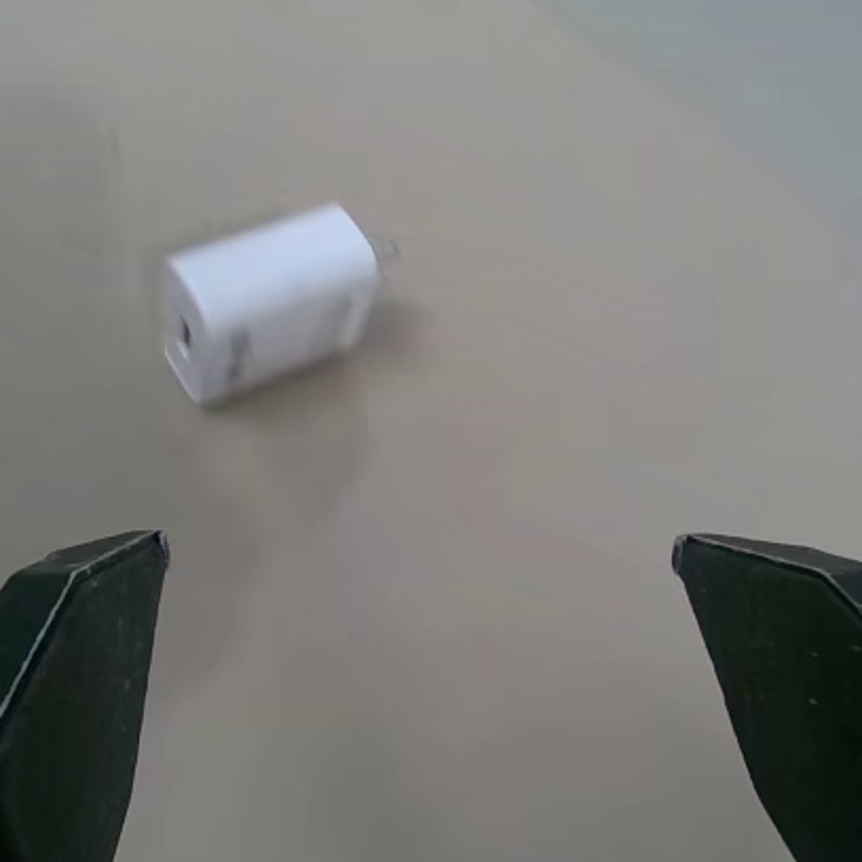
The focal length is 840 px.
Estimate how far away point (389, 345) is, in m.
0.24
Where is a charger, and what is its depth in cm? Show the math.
Location: (271, 303)
Edges: (166, 340), (376, 256)
Span in pixels = √((376 − 166)² + (340 − 256)²) = 226 px
Actual span ≈ 5.7 cm
Depth = focal length × actual span / span in pixels = 840 × 5.7 / 226 = 21.2 cm
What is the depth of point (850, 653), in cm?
7.0
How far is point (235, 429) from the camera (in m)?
0.21
